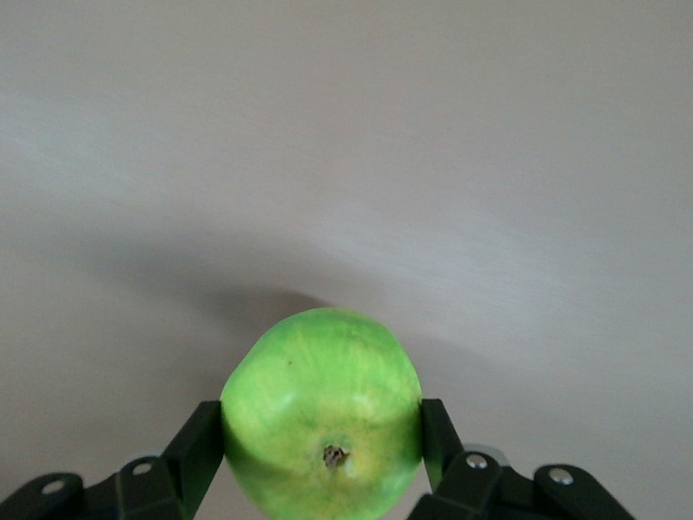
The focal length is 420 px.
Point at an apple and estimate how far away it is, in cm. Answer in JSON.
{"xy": [321, 401], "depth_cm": 12.9}
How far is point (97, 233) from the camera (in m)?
0.261
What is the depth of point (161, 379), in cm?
25.7
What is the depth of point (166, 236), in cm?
26.0
